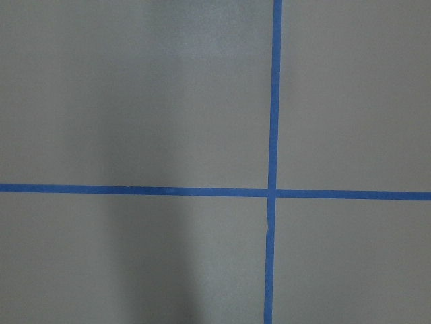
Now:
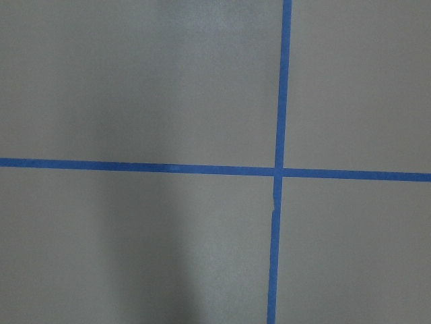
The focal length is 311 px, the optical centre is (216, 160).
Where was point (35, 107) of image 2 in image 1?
[35, 134]
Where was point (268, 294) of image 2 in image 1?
[264, 312]
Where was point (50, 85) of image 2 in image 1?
[49, 113]
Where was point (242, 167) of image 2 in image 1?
[236, 188]
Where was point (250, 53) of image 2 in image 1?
[241, 79]
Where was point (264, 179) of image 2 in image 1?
[258, 200]
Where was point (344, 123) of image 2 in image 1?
[334, 145]
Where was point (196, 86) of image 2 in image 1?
[191, 112]
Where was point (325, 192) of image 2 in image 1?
[318, 212]
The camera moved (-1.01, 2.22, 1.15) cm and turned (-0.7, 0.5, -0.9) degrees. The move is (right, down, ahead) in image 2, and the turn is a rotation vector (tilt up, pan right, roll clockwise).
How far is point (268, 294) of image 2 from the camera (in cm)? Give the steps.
Match in image 1: (264, 312)
Lens distortion: small
With the camera's turn undone = (264, 312) rotated by (0.7, -0.5, 0.9) degrees = (259, 308)
Shift in y = 308 − 294 = 14 px
Pixels from centre = 308 − 160 = 148 px
Depth = (focal length × move down − pixels from centre × move ahead) / shift = (311 × 2.22 − 148 × 1.15) / 14 = (690.42 − 170.2) / 14 = 520.22 / 14 = 37.2 cm
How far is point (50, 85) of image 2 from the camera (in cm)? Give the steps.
Match in image 1: (49, 113)
Lens distortion: small
With the camera's turn undone = (49, 113) rotated by (0.7, -0.5, 0.9) degrees = (46, 106)
Shift in y = 106 − 85 = 21 px
Pixels from centre = 106 − 160 = -54 px
Depth = (focal length × move down − pixels from centre × move ahead) / shift = (311 × 2.22 − (-54) × 1.15) / 21 = (690.42 − (-62.1)) / 21 = 752.52 / 21 = 35.8 cm
